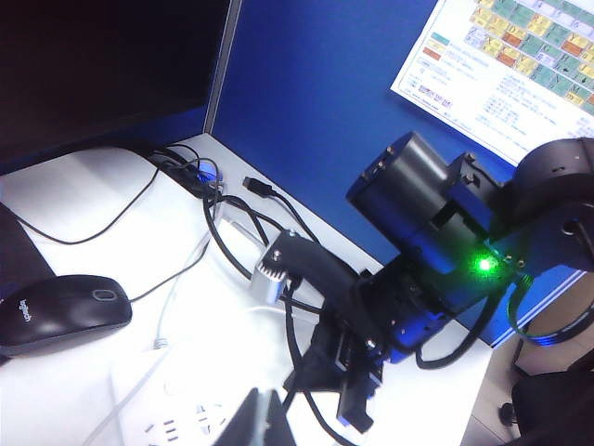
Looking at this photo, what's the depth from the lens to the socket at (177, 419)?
Approx. 0.329 m.

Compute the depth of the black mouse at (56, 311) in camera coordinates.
Approx. 0.340 m.

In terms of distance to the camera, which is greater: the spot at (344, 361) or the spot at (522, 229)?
The spot at (344, 361).

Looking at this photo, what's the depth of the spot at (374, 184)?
Approx. 0.252 m.

